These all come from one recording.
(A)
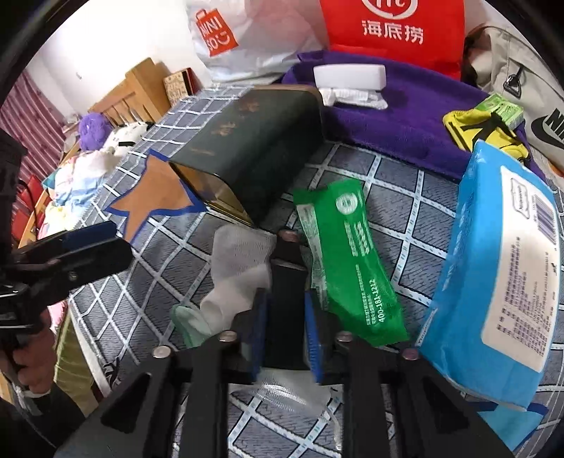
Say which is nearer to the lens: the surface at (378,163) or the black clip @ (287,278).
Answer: black clip @ (287,278)
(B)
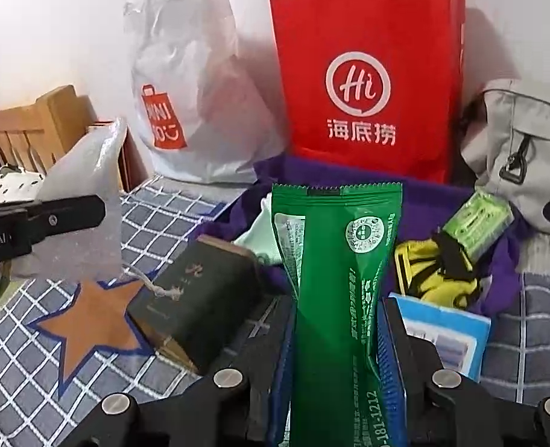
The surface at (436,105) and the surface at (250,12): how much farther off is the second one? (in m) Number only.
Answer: 0.169
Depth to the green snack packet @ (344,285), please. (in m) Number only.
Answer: 0.121
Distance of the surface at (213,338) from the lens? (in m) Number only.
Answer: 0.328
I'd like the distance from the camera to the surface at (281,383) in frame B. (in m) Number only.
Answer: 0.084
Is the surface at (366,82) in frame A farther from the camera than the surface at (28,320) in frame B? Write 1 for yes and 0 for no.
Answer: 0
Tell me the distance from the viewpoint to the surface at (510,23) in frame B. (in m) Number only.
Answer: 0.376
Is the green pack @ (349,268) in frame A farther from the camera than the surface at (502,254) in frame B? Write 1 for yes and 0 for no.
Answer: 0
